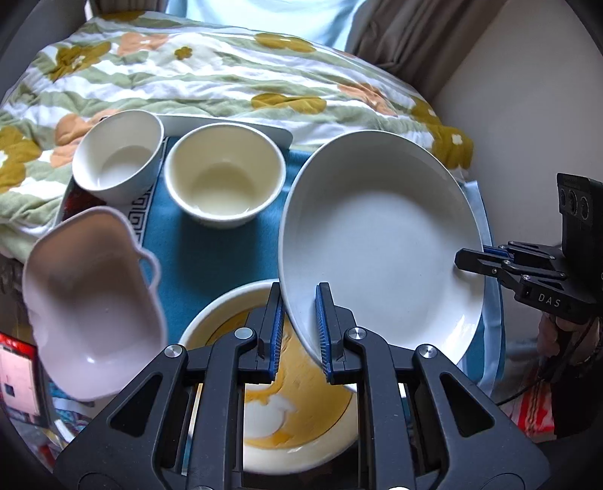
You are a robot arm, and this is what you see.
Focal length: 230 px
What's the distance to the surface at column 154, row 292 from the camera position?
about 138 mm

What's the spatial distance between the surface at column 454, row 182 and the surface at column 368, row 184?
about 86 mm

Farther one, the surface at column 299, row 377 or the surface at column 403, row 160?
the surface at column 299, row 377

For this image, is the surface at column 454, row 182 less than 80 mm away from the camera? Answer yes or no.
no

